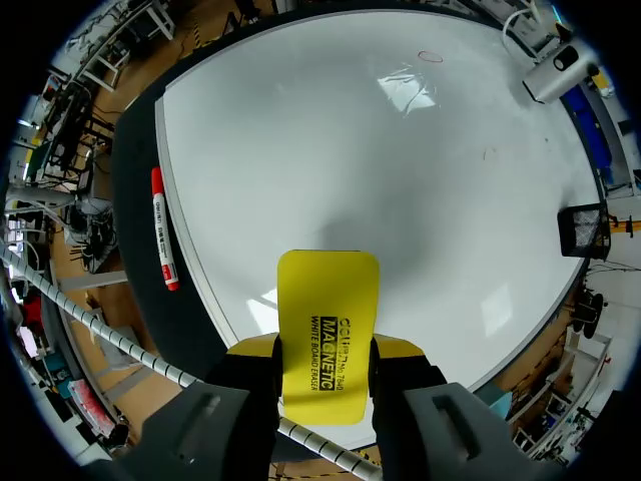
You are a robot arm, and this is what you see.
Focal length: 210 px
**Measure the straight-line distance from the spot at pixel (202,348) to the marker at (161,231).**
Close to 0.137 m.

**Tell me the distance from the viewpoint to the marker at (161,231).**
I'd estimate 0.180 m.

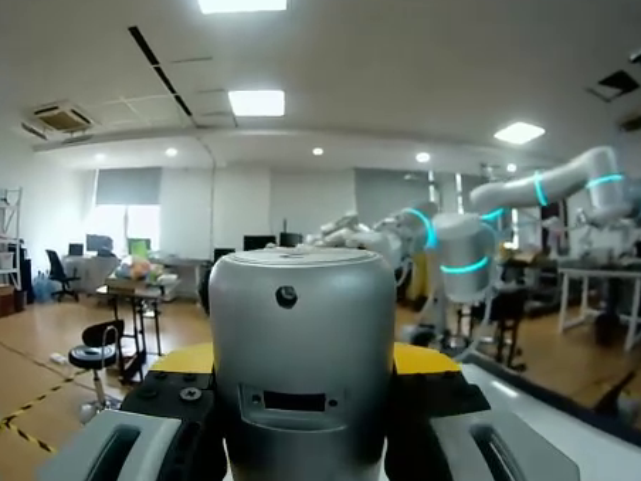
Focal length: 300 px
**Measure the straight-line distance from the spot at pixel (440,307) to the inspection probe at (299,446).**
Close to 2.426 m.

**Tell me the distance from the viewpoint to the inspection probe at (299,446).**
I'd estimate 0.067 m.

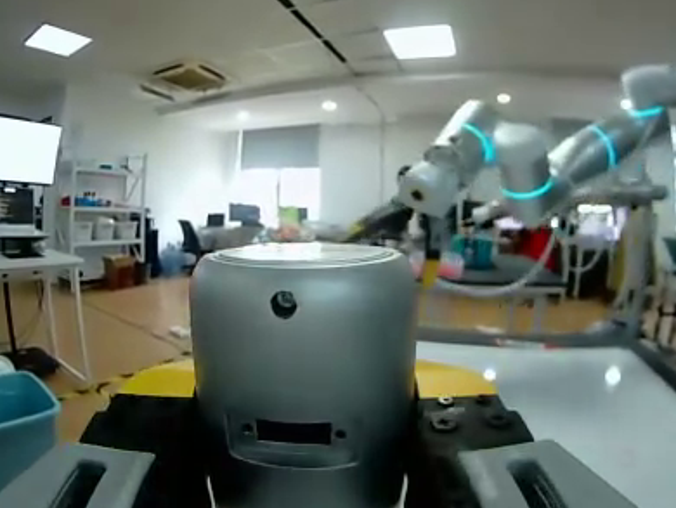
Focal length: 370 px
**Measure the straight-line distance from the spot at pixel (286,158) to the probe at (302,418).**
Close to 5.353 m.

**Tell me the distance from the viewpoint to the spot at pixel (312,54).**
I'd estimate 3.301 m.

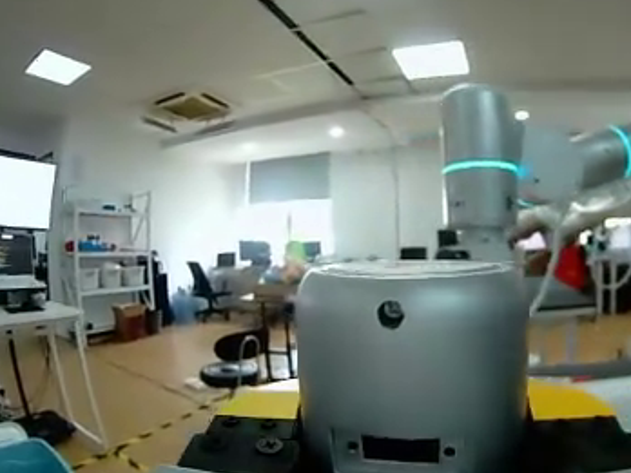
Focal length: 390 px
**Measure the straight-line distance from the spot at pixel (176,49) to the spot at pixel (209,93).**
Close to 0.979 m.

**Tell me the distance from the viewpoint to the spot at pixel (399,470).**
I'd estimate 0.066 m.

